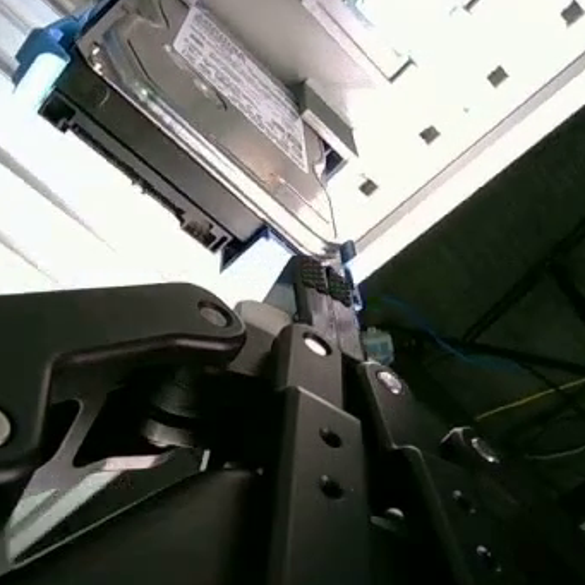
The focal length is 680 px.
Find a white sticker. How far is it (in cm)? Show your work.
Position in the image: (227, 67)
Endpoints: (183, 24), (305, 143)
Span in pixels = √((305 − 183)² + (143 − 24)²) = 170 px
Real span ≈ 6.0 cm
Depth = focal length × real span ÷ span in pixels = 680 × 6.0 ÷ 170 = 24.0 cm
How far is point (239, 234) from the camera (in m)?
0.197
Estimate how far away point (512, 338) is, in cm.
140.4
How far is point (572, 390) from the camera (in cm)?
148.1
